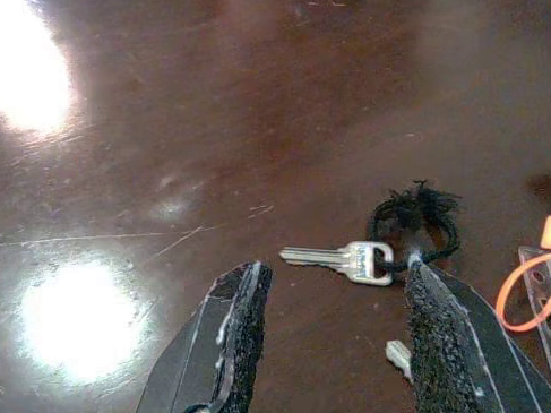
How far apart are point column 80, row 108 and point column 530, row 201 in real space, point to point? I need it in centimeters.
23.5 centimeters
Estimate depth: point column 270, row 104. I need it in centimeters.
25.7 centimeters
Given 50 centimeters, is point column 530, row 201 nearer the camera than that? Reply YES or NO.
YES
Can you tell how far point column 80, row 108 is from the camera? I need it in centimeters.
24.7 centimeters
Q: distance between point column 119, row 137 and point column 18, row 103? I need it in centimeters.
6.4 centimeters
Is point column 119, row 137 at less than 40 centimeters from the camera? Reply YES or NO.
YES
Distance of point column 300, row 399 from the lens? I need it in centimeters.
16.6 centimeters
